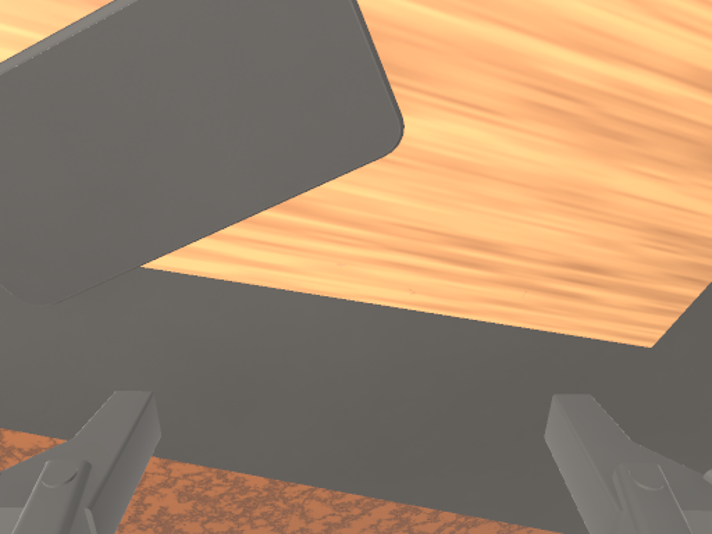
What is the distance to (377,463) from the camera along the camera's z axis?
11.71 inches

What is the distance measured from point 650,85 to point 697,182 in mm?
51

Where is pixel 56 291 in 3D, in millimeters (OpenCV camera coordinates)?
(-106, 9, 186)

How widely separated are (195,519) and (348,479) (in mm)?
1789

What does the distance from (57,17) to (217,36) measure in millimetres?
43

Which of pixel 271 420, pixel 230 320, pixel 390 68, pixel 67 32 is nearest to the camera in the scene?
pixel 67 32

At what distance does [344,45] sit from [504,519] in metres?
0.334

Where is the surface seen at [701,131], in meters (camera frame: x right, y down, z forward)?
(0.123, -0.048, 0.188)

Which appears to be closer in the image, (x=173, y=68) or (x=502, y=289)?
(x=173, y=68)

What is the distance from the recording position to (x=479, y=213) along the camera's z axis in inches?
7.81

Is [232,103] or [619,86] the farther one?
[619,86]

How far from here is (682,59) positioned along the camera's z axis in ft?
0.559

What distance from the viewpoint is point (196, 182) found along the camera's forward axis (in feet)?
0.549

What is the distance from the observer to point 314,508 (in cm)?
188.3

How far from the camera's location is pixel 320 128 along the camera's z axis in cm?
16.1

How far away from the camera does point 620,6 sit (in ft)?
0.518

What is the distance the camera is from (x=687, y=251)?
0.735 ft
